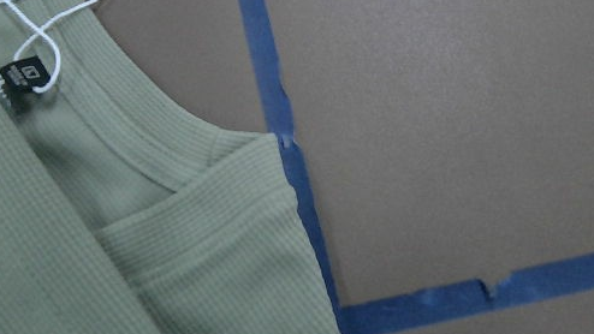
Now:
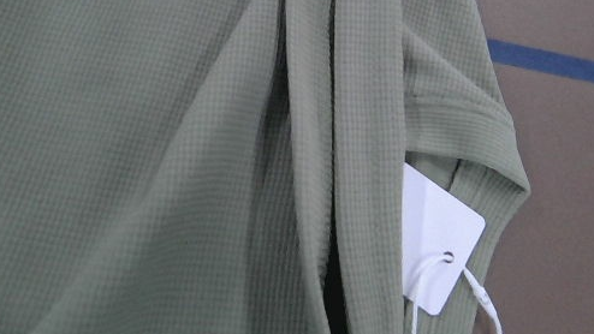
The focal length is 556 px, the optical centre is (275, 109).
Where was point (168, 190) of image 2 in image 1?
out of view
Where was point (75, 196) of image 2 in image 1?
out of view
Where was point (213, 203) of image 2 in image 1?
out of view
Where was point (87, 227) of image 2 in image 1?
out of view
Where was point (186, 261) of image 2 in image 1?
out of view
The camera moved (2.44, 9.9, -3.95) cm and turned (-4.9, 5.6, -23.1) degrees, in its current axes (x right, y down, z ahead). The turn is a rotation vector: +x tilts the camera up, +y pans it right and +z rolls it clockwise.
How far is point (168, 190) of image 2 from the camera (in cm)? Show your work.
Match in image 1: out of view, so can't triangulate
Depth ≈ 17.5 cm
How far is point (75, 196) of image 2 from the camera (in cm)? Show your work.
Match in image 1: out of view, so can't triangulate
Depth ≈ 18.0 cm
